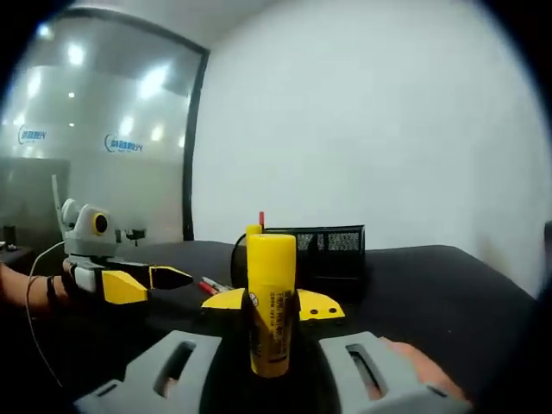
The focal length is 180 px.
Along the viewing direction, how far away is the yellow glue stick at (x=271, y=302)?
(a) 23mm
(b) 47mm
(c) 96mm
c
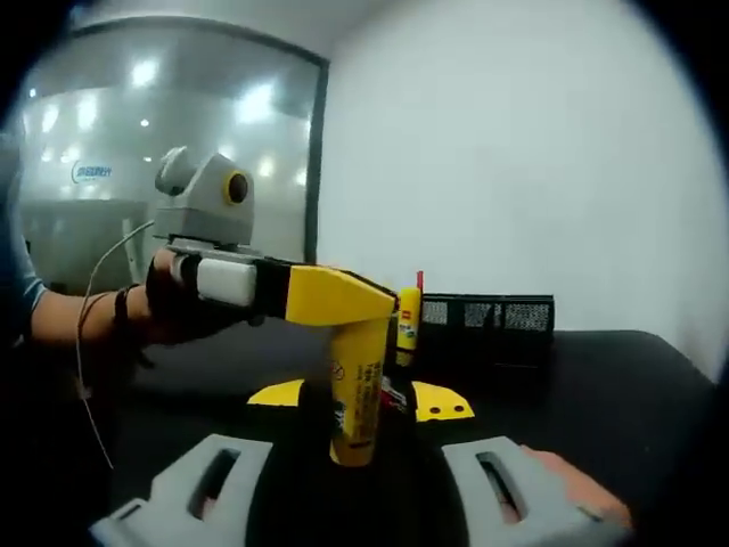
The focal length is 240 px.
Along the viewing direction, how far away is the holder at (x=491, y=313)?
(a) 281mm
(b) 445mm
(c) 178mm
a
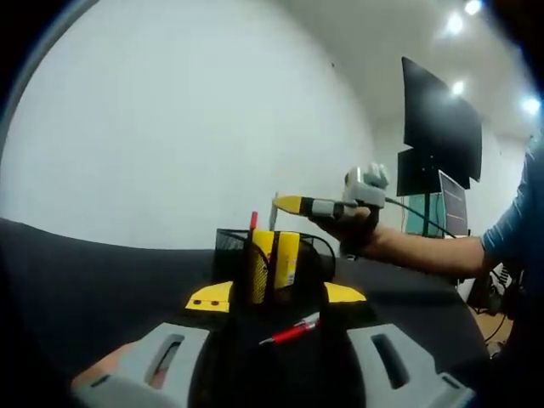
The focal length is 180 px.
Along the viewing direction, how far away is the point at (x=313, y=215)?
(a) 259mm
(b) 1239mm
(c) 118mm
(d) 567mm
a
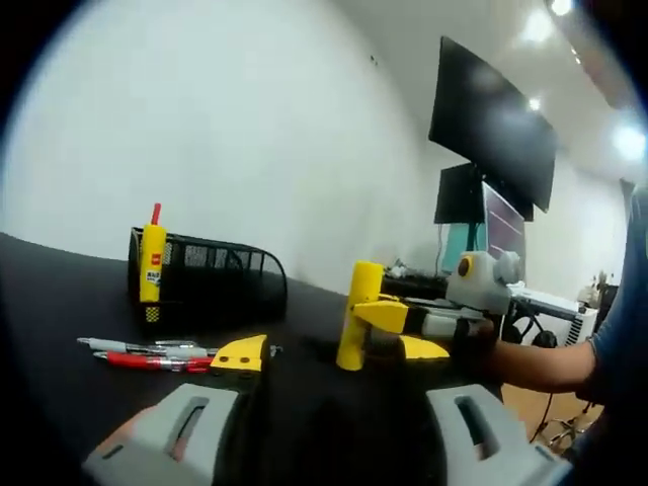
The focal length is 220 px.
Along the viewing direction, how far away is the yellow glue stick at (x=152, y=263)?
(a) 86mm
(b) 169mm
b
